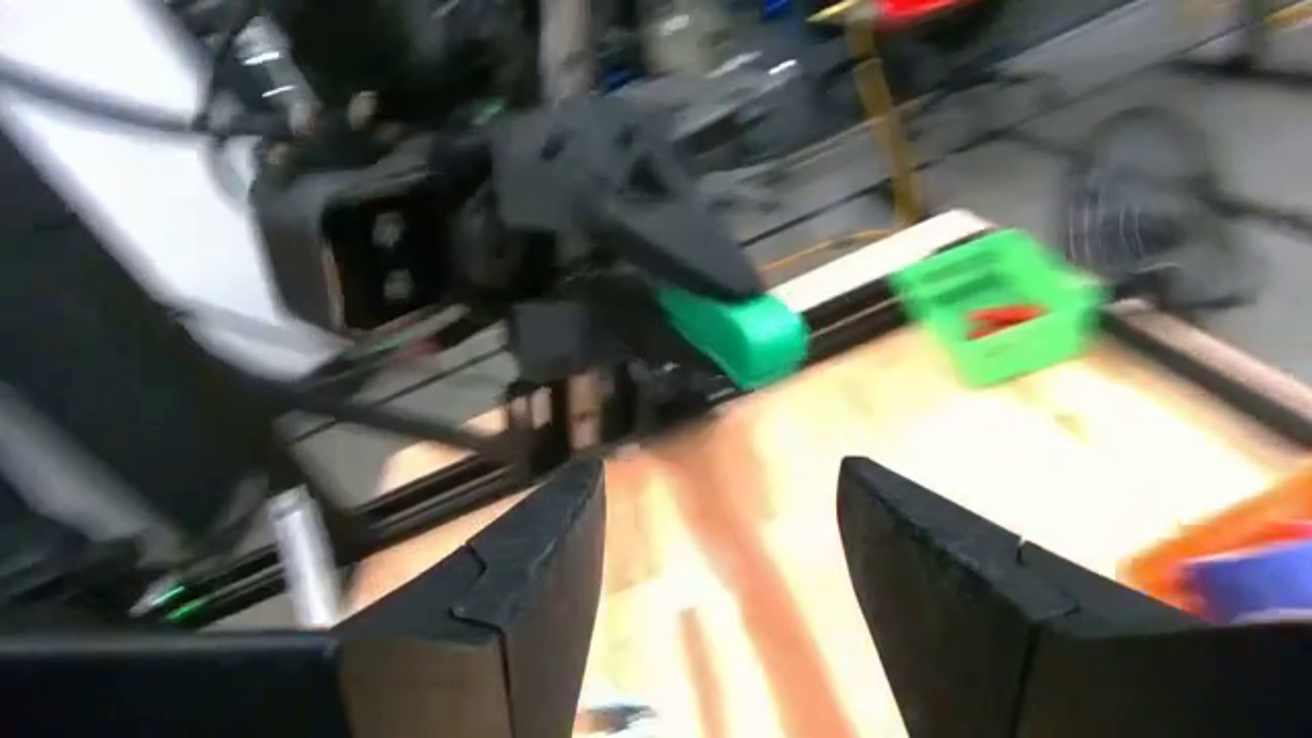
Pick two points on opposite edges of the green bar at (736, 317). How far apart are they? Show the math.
True size ≈ 1.9 cm
Edge pixels: (703, 354), (757, 295)
Size in the image = √((757 - 703)² + (354 - 295)²) = 80 px
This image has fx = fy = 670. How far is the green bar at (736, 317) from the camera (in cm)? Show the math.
Distance = focal length · true size / size in the image = 670 · 1.9 / 80 = 15.9 cm
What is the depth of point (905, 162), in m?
3.09
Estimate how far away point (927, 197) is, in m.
2.75
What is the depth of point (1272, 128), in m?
2.23
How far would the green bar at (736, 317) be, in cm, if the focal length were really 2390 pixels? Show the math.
Distance = focal length · true size / size in the image = 2390 · 1.9 / 80 = 56.8 cm
